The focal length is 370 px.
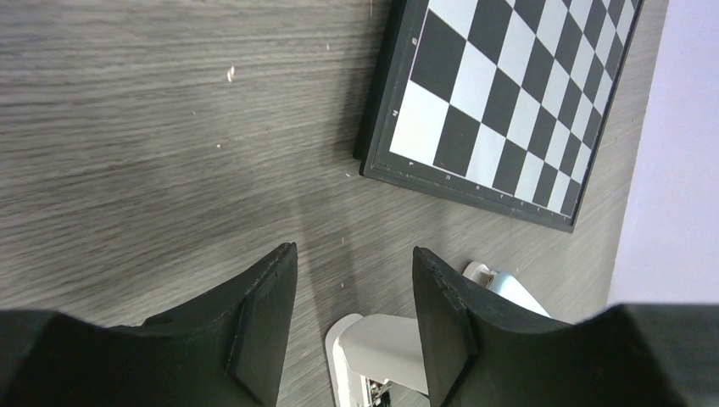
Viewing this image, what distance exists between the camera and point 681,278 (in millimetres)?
590

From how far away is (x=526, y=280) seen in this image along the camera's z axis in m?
0.39

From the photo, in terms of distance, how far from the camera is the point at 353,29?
0.17 metres

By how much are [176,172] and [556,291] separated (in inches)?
18.72

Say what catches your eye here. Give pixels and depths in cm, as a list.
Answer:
- chessboard [501,94]: 23.4 cm

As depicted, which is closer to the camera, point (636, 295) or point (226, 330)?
point (226, 330)

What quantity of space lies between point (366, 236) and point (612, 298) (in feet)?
2.23

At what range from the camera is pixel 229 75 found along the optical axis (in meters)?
0.14

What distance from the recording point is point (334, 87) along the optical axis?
17.4 cm

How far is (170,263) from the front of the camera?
0.14m

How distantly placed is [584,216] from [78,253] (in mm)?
522

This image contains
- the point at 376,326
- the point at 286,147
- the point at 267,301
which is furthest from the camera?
the point at 376,326

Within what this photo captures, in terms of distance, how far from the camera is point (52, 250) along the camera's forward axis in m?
0.12

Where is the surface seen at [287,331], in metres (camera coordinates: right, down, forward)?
(-0.025, 0.043, 0.127)

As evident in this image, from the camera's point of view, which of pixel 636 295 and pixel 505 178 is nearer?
pixel 505 178

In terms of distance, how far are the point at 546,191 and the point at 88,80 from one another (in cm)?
32.2

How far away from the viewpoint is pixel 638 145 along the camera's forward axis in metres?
0.58

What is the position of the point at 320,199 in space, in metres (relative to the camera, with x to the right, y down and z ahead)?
(-0.019, -0.003, 0.184)
